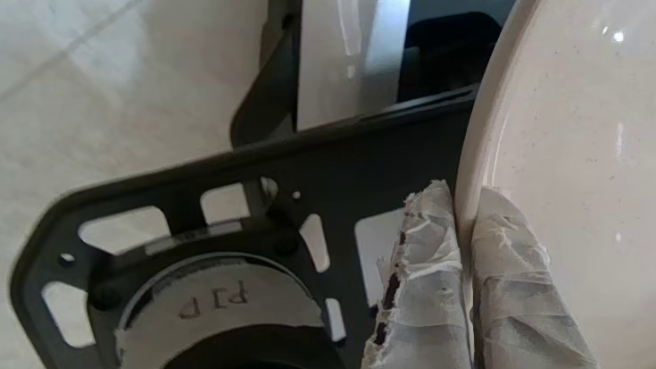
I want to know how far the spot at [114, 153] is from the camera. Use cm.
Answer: Approximately 71.2 cm.
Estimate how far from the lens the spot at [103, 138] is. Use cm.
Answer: It's roughly 70.3 cm from the lens.
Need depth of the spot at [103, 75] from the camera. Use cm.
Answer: About 68.0 cm from the camera.
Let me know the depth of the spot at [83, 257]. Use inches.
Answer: It's about 10.2 in away.
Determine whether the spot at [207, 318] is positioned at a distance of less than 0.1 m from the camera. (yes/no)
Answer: No.
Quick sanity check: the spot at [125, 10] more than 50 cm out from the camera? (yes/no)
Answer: Yes.
